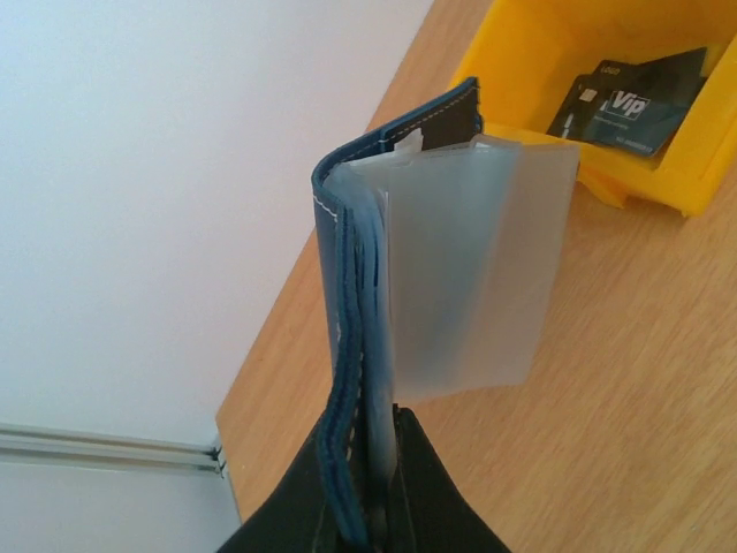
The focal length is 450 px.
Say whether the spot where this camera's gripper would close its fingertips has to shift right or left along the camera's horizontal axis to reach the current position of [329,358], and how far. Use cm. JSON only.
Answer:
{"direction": "left", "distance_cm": 3.8}

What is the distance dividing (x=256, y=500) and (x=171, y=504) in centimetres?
15.3

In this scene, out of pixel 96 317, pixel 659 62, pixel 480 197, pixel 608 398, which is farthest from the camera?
pixel 96 317

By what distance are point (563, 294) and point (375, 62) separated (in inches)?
15.67

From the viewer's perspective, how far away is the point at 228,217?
551mm

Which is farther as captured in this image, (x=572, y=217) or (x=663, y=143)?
(x=572, y=217)

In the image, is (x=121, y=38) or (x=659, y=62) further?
(x=121, y=38)

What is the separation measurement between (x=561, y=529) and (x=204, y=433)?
1.778 ft

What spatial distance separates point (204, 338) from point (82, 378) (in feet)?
0.49

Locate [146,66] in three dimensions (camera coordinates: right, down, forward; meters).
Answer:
(-0.222, -0.211, 0.454)

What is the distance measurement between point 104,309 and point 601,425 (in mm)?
521

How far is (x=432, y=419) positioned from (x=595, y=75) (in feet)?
0.93

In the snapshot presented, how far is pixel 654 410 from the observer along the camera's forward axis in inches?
9.19

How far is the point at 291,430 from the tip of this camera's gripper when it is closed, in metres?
0.42

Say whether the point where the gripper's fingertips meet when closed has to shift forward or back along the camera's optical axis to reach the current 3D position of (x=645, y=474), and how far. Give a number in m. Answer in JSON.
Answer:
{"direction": "forward", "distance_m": 0.132}

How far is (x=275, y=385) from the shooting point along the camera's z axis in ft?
1.79

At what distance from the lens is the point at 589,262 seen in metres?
0.29

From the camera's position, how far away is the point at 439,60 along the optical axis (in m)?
0.50

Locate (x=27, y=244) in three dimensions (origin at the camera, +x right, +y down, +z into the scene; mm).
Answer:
(-354, -30, 467)

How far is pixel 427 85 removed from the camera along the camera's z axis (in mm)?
500

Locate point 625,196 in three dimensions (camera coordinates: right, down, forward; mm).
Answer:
(161, -47, 276)

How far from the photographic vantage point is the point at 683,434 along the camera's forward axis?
0.22 metres

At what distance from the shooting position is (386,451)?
0.07 meters

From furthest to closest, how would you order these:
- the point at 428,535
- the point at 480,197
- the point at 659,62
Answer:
the point at 659,62, the point at 480,197, the point at 428,535

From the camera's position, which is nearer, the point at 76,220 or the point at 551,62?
the point at 551,62

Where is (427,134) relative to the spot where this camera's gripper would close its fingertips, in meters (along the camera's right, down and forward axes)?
(0.018, -0.074, 0.035)

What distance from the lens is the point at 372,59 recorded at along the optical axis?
0.55 m
